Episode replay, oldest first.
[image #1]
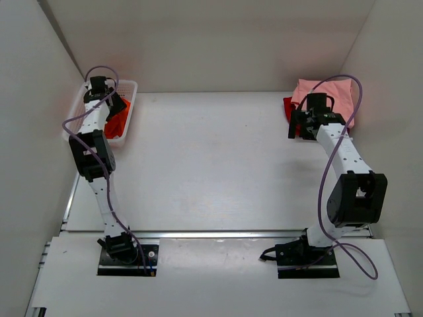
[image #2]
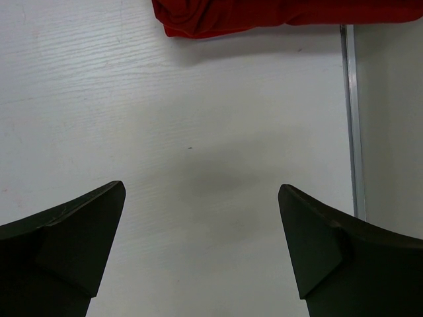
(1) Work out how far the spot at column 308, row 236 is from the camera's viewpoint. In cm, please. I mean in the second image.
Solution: About 11cm
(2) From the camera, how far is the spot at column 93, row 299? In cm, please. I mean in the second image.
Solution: About 32cm
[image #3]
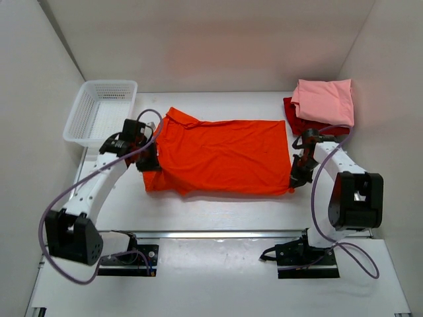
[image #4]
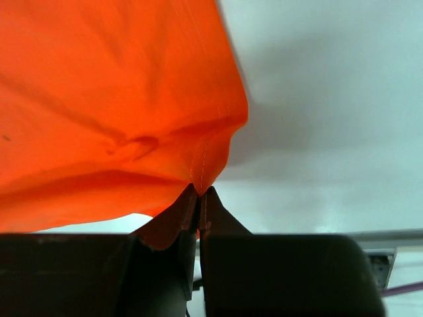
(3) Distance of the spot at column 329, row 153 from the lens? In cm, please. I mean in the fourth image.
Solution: About 18cm
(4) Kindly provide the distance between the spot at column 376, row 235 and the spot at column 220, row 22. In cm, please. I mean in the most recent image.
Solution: About 24cm
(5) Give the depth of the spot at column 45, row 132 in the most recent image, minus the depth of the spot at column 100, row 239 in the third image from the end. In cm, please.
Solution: 6cm
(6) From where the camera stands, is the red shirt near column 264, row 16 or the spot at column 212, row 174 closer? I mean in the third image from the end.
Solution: The red shirt near column 264, row 16
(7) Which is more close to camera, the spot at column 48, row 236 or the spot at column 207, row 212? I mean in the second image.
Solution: The spot at column 48, row 236
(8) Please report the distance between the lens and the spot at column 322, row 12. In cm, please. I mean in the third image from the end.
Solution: About 20cm
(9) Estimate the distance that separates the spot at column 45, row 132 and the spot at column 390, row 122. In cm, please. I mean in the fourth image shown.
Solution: About 22cm
